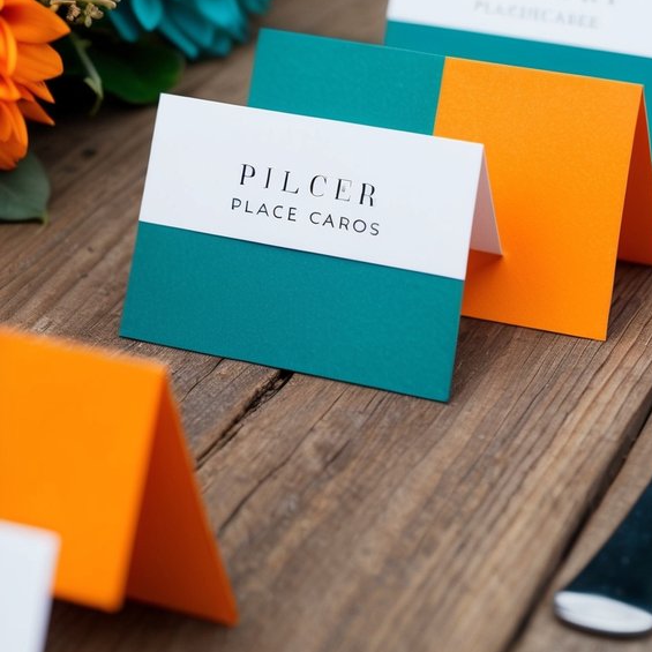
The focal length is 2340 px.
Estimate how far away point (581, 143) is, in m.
0.693
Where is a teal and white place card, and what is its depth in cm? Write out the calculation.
Pixel: (309, 245)
Endpoints: (141, 216), (496, 253)
Size in pixels = sqrt((496 - 141)^2 + (253 - 216)^2) = 357 px
True size: about 10.3 cm
Depth = focal length * true size / size in pixels = 2340 * 10.3 / 357 = 67.5 cm
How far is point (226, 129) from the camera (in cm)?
68.1
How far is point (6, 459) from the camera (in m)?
0.572
